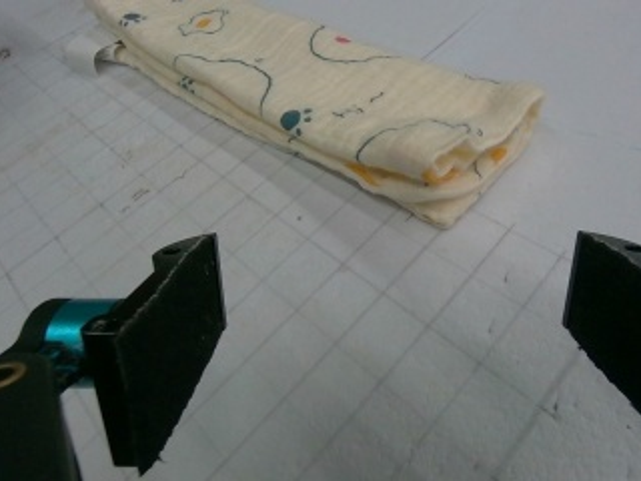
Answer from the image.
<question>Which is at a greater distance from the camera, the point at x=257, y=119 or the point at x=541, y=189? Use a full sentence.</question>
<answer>Comparing the point at x=541, y=189 and the point at x=257, y=119, the more distant object is the point at x=257, y=119.</answer>
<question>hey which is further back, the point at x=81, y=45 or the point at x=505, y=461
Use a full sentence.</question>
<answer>Measured from the camera, the farther of the point at x=81, y=45 and the point at x=505, y=461 is the point at x=81, y=45.</answer>
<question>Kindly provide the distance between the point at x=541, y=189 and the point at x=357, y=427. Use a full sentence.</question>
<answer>From the point at x=541, y=189 to the point at x=357, y=427 it is 10.8cm.</answer>
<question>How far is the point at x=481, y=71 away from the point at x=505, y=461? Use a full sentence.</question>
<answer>The 3D distance between the point at x=481, y=71 and the point at x=505, y=461 comes to 17.3cm.</answer>
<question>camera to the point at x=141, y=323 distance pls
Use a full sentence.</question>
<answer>The camera is separated from the point at x=141, y=323 by 7.1cm.</answer>
